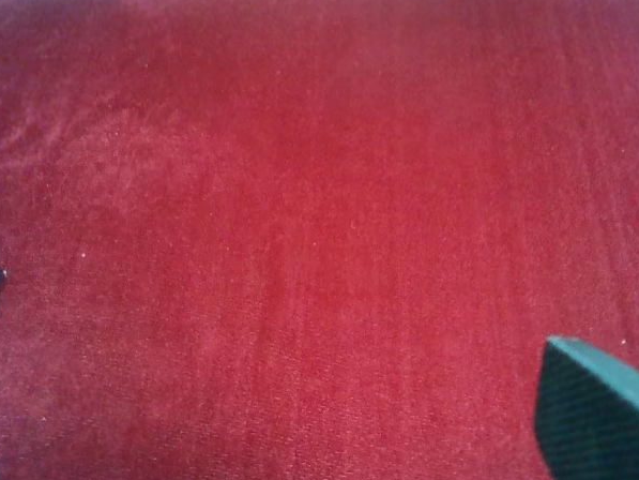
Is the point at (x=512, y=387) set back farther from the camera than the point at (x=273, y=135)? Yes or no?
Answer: no
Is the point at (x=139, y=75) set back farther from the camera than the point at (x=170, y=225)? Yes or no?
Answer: yes
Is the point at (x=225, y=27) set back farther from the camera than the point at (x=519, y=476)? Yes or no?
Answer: yes
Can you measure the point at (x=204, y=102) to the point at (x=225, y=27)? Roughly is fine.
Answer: My estimate is 90 millimeters.
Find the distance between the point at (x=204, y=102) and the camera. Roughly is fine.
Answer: I'd say 509 millimeters.
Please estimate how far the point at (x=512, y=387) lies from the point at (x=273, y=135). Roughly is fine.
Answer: Approximately 244 millimeters.
